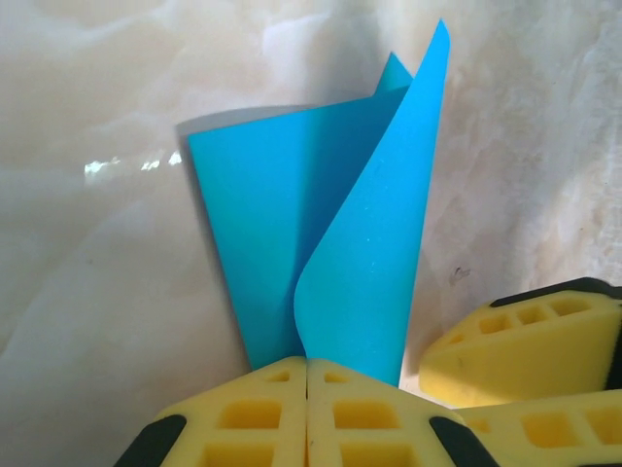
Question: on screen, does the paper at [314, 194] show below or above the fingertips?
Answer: Above.

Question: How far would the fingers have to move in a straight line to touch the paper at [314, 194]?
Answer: 44 millimetres.

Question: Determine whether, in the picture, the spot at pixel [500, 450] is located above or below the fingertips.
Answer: Below.

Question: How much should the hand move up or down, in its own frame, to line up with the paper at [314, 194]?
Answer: Up: 41 millimetres.

